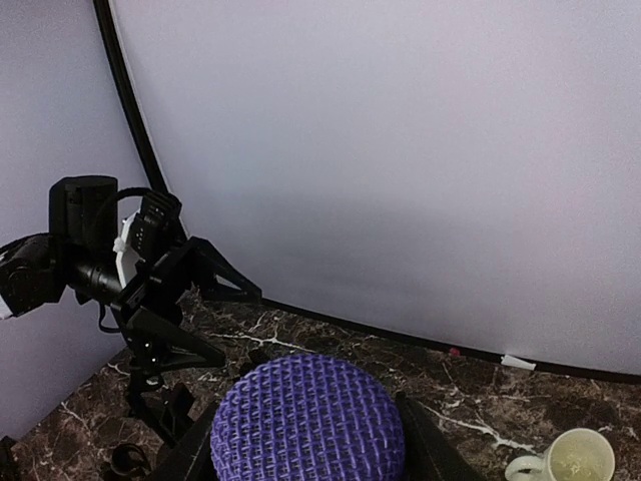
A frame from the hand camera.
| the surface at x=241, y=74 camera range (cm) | 54.0 |
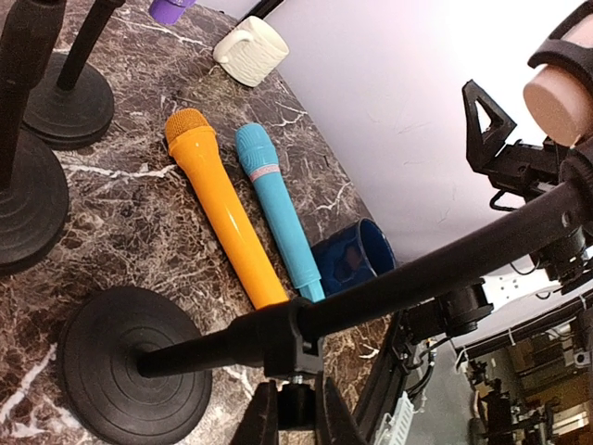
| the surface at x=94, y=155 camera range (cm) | 22.8 |
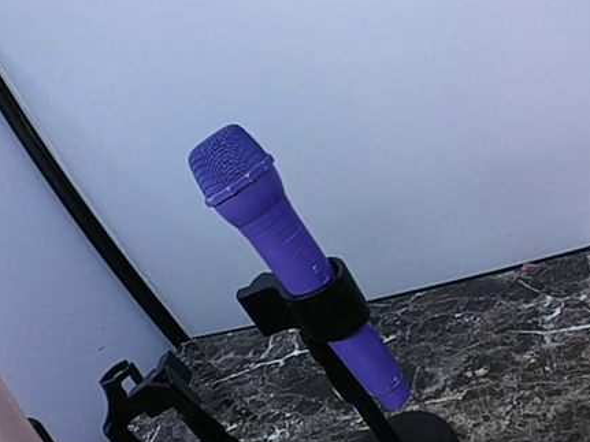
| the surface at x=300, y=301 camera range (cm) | 28.8 |
